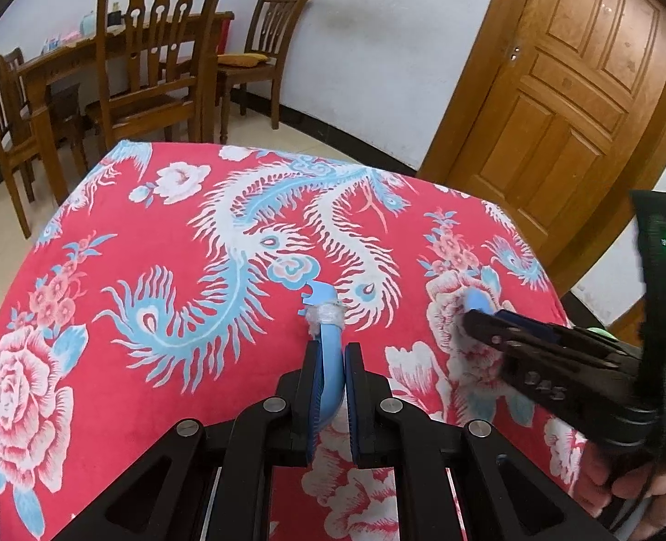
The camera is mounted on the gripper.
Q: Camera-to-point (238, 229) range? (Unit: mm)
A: The depth is 214 millimetres.
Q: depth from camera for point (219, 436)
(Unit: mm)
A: Roughly 64 millimetres from the viewpoint.
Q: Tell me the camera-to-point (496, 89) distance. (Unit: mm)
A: Looks like 1025 millimetres.
